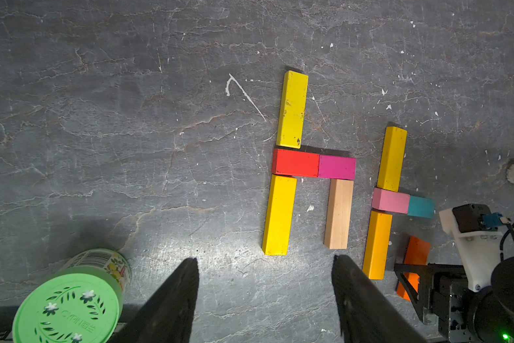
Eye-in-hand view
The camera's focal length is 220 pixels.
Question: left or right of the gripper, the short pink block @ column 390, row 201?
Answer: right

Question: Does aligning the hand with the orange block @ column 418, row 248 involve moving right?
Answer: yes

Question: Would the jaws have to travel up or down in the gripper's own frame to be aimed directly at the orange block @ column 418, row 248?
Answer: down

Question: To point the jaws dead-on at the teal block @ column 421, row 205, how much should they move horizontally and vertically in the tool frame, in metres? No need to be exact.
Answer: right by 0.25 metres, down by 0.15 metres

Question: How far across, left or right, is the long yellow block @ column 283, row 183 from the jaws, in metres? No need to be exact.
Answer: right by 0.02 metres

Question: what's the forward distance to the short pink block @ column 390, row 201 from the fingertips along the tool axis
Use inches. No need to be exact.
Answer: 8 inches

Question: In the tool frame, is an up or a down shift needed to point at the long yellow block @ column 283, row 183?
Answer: down

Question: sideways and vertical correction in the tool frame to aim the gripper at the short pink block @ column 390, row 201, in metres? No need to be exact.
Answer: right by 0.19 metres, down by 0.13 metres

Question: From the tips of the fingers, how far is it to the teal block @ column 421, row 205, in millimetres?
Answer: 361 millimetres

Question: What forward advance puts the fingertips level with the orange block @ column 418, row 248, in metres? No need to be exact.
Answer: 0.19 metres

